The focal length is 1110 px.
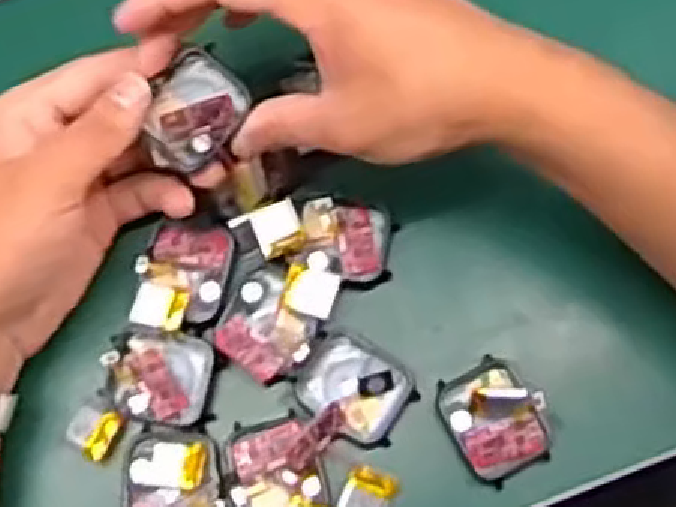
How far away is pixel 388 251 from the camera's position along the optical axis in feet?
1.556

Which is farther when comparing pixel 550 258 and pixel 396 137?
pixel 550 258

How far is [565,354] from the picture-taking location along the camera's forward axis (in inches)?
18.47

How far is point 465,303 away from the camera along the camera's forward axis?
0.473 metres

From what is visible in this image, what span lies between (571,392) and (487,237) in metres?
0.075

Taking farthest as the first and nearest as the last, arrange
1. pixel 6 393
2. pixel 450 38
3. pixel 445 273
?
pixel 445 273 > pixel 6 393 > pixel 450 38

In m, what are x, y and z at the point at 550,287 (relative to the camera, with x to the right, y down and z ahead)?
(0.092, 0.014, 0.475)

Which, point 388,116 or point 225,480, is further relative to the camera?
point 225,480

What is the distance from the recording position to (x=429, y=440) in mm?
459

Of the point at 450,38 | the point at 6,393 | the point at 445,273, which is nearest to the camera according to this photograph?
the point at 450,38

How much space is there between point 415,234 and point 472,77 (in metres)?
0.105

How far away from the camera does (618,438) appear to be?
0.459m

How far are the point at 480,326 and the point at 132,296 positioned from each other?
0.484ft

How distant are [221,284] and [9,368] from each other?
9.1 centimetres

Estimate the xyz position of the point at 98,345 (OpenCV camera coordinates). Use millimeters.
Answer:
(-100, 38, 465)

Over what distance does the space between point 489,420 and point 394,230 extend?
0.090m

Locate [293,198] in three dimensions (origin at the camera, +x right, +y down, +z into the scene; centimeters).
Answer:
(-1.9, -2.3, 47.4)

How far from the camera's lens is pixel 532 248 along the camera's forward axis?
0.480 meters

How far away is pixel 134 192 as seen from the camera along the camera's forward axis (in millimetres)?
461

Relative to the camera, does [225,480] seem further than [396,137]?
Yes

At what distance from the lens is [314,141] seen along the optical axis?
0.414 metres

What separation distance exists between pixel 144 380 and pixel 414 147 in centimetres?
15.1

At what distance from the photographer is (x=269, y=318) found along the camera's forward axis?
0.461 m
